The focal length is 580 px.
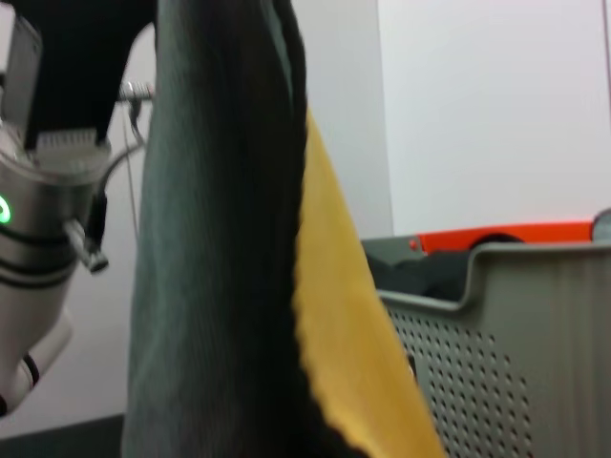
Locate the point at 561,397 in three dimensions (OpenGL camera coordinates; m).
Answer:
(0.128, -0.086, -0.300)

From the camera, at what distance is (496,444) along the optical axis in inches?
13.48

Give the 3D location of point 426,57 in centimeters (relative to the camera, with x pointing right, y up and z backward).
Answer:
(15.8, 24.0, -80.5)

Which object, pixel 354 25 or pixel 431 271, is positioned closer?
pixel 431 271

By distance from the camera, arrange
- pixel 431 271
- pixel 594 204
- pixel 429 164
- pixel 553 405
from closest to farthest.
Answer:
pixel 553 405 < pixel 431 271 < pixel 594 204 < pixel 429 164

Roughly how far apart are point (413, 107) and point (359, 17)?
0.160 m

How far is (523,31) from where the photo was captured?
2.179ft

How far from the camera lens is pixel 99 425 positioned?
0.651 metres

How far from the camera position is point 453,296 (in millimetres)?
387

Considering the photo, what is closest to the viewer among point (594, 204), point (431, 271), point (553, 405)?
point (553, 405)

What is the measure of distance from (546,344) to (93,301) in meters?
0.550

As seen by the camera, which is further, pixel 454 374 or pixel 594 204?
pixel 594 204

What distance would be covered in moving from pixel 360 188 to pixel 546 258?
0.574 m

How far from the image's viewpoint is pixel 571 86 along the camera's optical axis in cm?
61.8

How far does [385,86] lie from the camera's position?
88.7cm

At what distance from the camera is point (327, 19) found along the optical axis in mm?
832

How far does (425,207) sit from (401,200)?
0.173 ft

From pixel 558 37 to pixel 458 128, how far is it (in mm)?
170

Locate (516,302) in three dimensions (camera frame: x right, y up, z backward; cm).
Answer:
(11.1, -3.9, -31.6)

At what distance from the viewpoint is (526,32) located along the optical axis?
0.662m

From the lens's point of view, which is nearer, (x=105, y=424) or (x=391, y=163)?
(x=105, y=424)

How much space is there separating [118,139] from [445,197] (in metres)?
0.433

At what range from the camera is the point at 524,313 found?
0.312 meters
